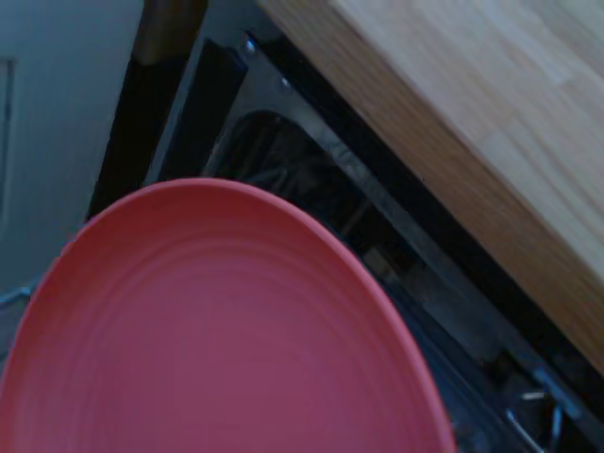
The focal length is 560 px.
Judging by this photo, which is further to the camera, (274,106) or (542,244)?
(274,106)

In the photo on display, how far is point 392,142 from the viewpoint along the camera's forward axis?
234 millimetres

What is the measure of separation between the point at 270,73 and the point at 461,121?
4.63 inches

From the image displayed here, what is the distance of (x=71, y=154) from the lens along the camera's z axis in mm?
340

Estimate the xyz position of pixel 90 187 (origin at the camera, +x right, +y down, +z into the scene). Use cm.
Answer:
(-14.8, -2.9, 38.3)

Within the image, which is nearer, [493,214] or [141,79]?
[493,214]

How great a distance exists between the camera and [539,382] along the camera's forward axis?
270 mm

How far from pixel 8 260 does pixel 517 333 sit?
0.321m

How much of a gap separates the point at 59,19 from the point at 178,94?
98 millimetres

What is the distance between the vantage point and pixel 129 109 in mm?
362

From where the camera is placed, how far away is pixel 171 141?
36.6cm

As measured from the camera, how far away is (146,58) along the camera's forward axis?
33.9cm

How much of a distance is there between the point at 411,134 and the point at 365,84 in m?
0.028

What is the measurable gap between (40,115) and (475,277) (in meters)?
0.234

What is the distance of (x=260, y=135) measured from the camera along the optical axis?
348 mm

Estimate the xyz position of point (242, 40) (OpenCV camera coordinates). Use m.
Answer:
(-0.036, -0.100, 0.299)

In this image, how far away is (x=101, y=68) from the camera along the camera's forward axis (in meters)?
0.301

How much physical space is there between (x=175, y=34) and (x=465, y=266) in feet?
0.704

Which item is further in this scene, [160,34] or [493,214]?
[160,34]

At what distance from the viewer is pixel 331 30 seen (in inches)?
9.12

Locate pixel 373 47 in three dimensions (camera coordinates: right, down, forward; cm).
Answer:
(2.5, -7.2, 22.4)
